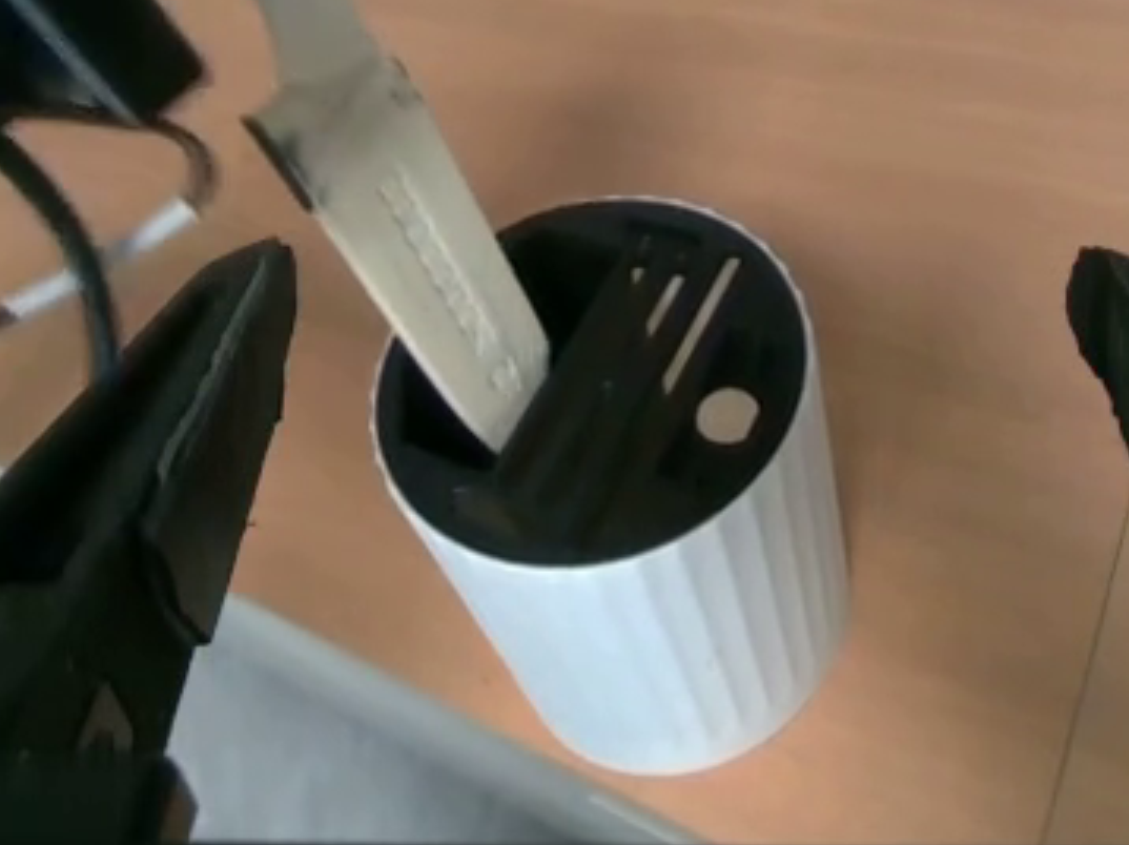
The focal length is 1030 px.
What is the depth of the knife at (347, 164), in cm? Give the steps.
Actual span ≈ 4.5 cm
Edge pixels: (294, 195), (431, 117)
Span in pixels = √((431 - 294)² + (195 - 117)²) = 158 px
Distance = focal length · actual span / span in pixels = 1030 · 4.5 / 158 = 29.3 cm
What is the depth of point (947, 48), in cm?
71.1
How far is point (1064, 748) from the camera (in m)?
0.42
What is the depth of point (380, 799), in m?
1.29
